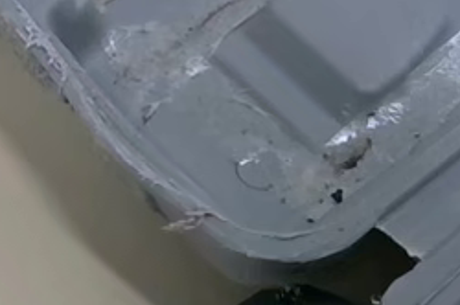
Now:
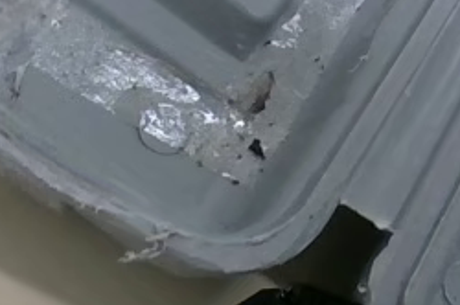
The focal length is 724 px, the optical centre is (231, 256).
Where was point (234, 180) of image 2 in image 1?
moved
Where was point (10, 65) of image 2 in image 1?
moved
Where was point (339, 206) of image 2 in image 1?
moved
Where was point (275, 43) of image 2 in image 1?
moved
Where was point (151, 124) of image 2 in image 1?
moved
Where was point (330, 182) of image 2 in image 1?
moved
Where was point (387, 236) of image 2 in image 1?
moved
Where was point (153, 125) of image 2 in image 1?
moved
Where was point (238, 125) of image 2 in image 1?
moved
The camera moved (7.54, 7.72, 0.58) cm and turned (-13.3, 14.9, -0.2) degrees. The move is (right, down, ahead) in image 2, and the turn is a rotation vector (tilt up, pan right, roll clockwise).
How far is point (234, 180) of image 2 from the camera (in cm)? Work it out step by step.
Match in image 1: it moved, so can't triangulate
Estimated depth ~ 9.8 cm
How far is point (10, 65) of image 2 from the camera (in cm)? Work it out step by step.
Match in image 1: it moved, so can't triangulate
Estimated depth ~ 9.2 cm
